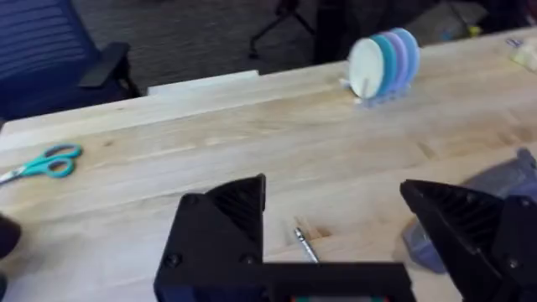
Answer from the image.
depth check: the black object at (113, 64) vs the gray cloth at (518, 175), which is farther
black object

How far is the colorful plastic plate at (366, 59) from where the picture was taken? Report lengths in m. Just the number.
0.597

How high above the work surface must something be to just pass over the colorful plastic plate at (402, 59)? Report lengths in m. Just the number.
0.108

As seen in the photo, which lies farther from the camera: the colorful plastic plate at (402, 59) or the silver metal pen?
colorful plastic plate

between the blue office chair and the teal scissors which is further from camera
blue office chair

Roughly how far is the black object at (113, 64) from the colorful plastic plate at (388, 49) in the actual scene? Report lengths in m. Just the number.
0.806

